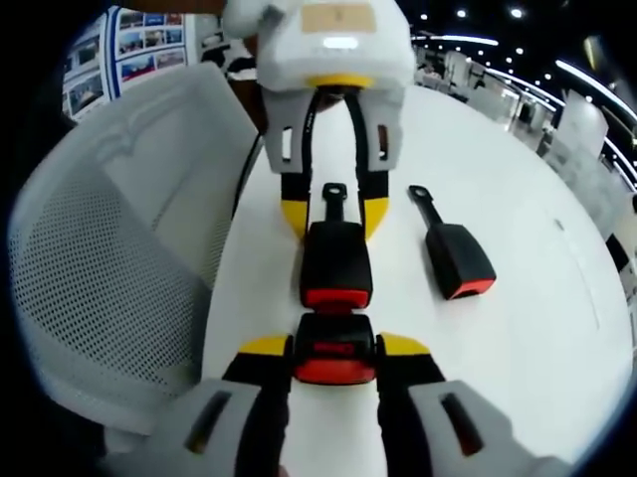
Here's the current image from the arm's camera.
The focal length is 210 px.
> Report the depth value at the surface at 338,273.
139 mm
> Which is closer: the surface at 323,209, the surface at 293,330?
The surface at 293,330
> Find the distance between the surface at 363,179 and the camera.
152 mm
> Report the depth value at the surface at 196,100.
190 mm
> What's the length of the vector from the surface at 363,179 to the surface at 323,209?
79 mm
